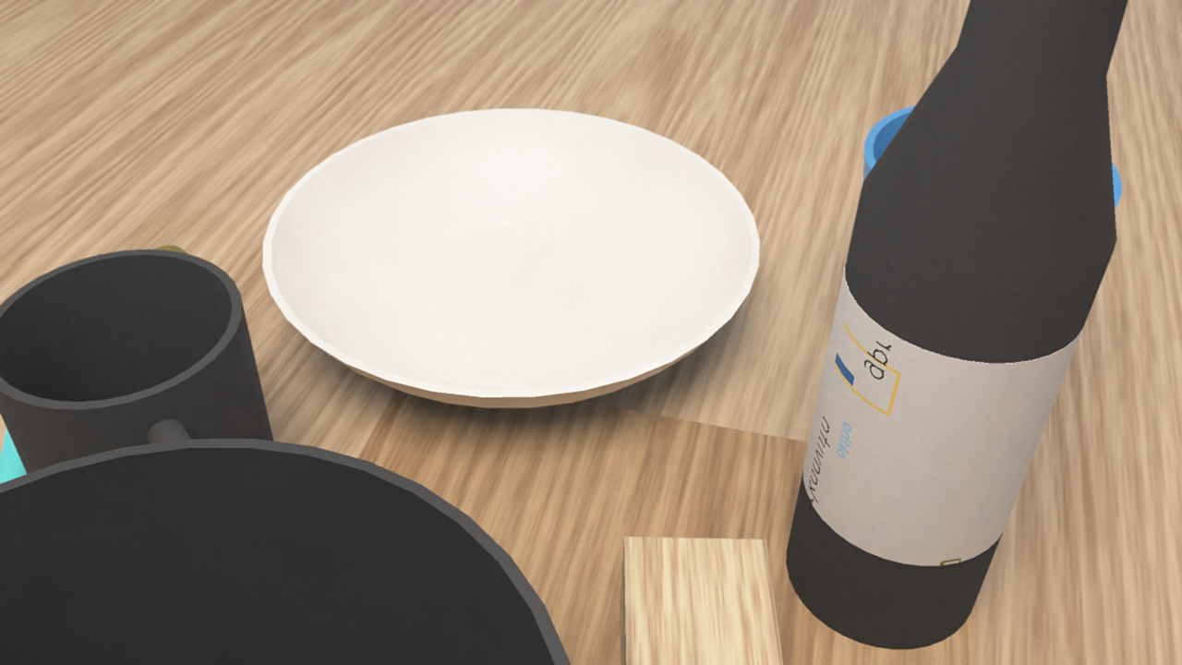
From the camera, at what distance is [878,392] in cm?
28.4

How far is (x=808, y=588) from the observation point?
13.58 inches

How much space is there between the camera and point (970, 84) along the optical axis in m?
0.243

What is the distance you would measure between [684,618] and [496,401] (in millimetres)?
102

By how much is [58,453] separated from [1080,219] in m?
0.270

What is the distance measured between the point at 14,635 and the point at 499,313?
0.719ft

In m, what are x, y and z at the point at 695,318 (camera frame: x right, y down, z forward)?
(0.040, -0.005, 0.427)

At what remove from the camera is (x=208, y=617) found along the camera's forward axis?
0.303 metres

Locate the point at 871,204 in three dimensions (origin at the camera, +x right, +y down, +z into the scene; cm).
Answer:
(6.7, -3.0, 26.9)

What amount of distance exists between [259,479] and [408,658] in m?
0.067

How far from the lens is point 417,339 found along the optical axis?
1.434 feet

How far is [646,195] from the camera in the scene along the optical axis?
1.604ft

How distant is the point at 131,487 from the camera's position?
0.884 feet

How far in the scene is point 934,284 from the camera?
0.257 m

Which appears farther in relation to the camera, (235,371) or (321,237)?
(321,237)

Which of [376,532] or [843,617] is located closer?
[376,532]

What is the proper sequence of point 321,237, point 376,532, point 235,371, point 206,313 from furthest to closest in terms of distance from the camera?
point 321,237, point 206,313, point 235,371, point 376,532

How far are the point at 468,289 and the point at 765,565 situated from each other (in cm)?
19.4

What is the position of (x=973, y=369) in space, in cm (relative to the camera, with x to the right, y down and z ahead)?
(9.0, 0.9, 26.6)

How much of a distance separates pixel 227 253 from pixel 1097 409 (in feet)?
1.173

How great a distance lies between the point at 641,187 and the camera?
0.491 meters

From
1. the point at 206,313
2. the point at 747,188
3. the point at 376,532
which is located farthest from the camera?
the point at 747,188
